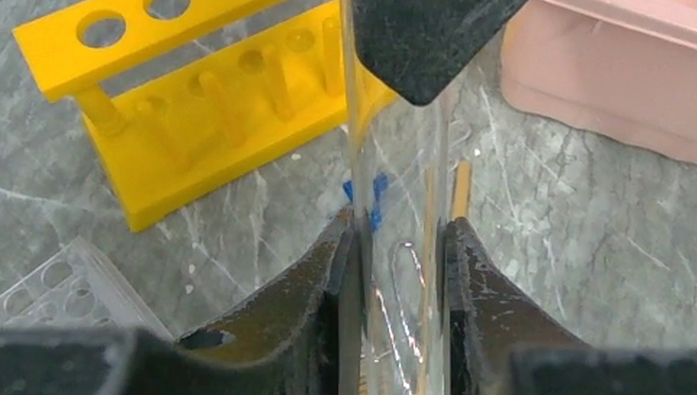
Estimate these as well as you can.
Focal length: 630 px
Estimate depth: point (278, 142). Report lengths in cm.
Answer:
36.5 centimetres
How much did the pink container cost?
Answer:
The photo can't show that.
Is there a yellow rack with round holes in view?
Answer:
Yes, there is a yellow rack with round holes.
Is point (232, 203) located more distant from the camera compared to point (564, 374)? (Y/N)
Answer:
Y
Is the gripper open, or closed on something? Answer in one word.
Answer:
Closed
Camera-to-point (20, 200) range? Report lengths in cm.
Answer:
37.1 centimetres
The yellow rack seen at (201, 23) — depth? Report lengths in cm.
Answer:
30.4 centimetres
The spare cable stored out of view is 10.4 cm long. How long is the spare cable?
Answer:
10.4 cm
